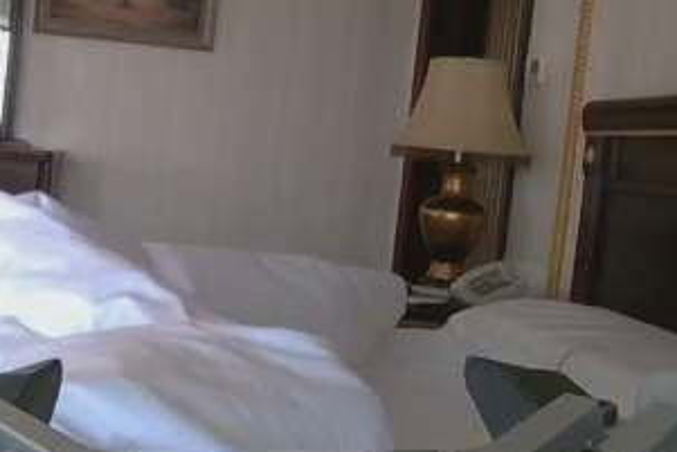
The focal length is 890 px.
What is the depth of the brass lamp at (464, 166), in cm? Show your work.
Real span ≈ 56.2 cm
Edges: (439, 60), (481, 237)
Apparent span = √((481 - 439)² + (237 - 60)²) = 182 px
Depth = focal length · real span / apparent span = 890 · 56.2 / 182 = 274.8 cm
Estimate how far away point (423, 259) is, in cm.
384.3
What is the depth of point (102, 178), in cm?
392.5
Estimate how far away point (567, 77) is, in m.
2.574
